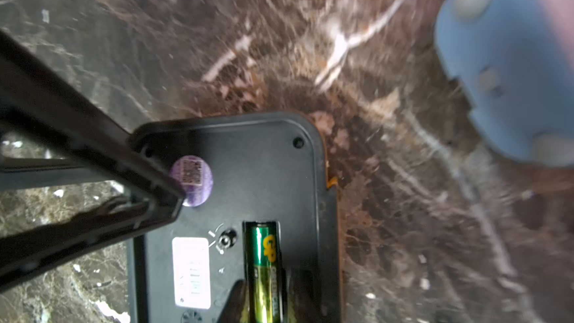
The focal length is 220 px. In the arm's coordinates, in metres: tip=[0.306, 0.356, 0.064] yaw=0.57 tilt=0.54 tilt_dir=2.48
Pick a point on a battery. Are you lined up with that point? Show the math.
Battery: pixel (264, 278)
Where the gripper would land: (269, 282)
Gap right in the picture ~ -0.002 m
Gap up in the picture ~ 0.001 m
Picture right, in the arm's axes = (cos(yaw), sin(yaw)) = (cos(0.57), sin(0.57)) = (0.842, 0.540)
Picture up, in the arm's axes = (-sin(yaw), cos(yaw)) = (-0.540, 0.842)
Move = gap right * picture right + gap up * picture up = -0.002 * (0.842, 0.540) + 0.001 * (-0.540, 0.842) = (-0.002, 0.000) m
New position = tip + move = (0.306, 0.356) + (-0.002, 0.000) = (0.304, 0.356) m
Distance to move = sqrt((-0.002)**2 + 0.000**2) = 0.002 m
Lined up (within 0.02 m)? 0.002 < 0.02, so yes
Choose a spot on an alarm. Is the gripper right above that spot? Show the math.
Alarm: pixel (260, 170)
Where the gripper would land: (269, 282)
Gap right in the picture ~ -0.003 m
Gap up in the picture ~ 0.047 m
Picture right, in the arm's axes = (cos(yaw), sin(yaw)) = (cos(0.57), sin(0.57)) = (0.842, 0.540)
Picture up, in the arm's axes = (-sin(yaw), cos(yaw)) = (-0.540, 0.842)
Move = gap right * picture right + gap up * picture up = -0.003 * (0.842, 0.540) + 0.047 * (-0.540, 0.842) = (-0.028, 0.038) m
New position = tip + move = (0.306, 0.356) + (-0.028, 0.038) = (0.278, 0.394) m
Distance to move = sqrt((-0.028)**2 + 0.038**2) = 0.047 m
Lined up (within 0.02 m)? 0.047 >= 0.02, so no
